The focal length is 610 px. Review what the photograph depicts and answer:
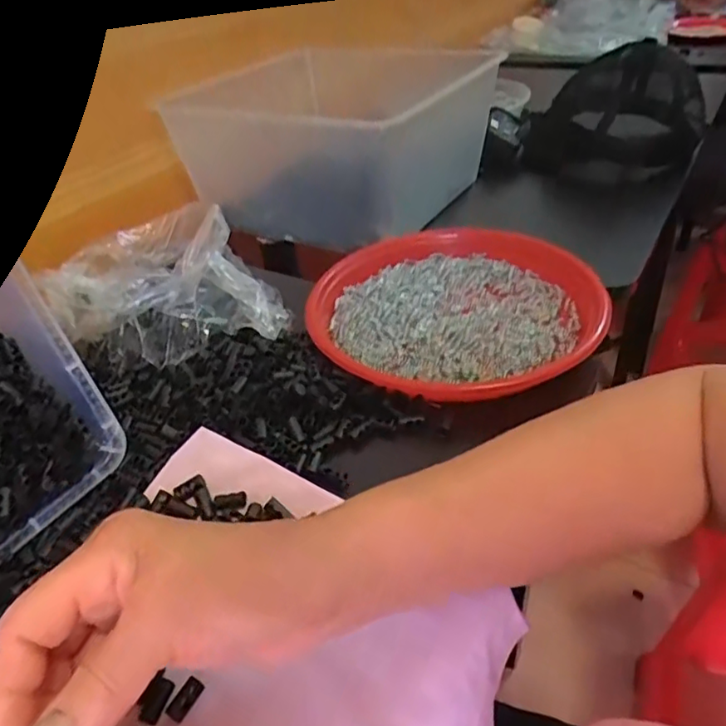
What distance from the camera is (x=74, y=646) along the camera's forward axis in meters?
0.254

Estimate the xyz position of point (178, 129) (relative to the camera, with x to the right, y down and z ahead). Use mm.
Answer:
(-190, -240, 626)

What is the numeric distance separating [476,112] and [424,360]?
0.351m

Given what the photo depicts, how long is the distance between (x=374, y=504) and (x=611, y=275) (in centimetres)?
89.6

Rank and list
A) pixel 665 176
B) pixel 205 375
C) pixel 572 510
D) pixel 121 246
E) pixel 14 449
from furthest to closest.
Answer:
pixel 665 176
pixel 121 246
pixel 205 375
pixel 14 449
pixel 572 510

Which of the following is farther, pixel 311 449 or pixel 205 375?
pixel 205 375

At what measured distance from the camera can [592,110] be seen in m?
0.881

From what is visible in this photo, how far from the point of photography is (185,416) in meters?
0.427

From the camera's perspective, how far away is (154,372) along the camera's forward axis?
46.8 centimetres

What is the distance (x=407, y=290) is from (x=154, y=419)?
0.235 meters

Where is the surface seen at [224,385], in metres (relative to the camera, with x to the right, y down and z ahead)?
(-0.101, 0.016, 0.443)

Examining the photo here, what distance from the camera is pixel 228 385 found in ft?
1.441

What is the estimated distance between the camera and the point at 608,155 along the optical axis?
709 millimetres

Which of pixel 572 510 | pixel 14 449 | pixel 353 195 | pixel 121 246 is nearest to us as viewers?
pixel 572 510

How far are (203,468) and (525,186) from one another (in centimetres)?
65.6

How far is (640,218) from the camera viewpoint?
0.871 m

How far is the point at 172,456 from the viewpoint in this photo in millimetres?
391

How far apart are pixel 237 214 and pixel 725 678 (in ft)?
3.339

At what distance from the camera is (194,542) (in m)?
0.228

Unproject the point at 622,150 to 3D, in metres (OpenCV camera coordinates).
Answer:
(0.296, -0.242, 0.694)

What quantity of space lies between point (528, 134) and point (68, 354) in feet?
2.033

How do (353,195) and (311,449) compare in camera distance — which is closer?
(311,449)

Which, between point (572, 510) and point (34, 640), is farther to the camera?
point (572, 510)
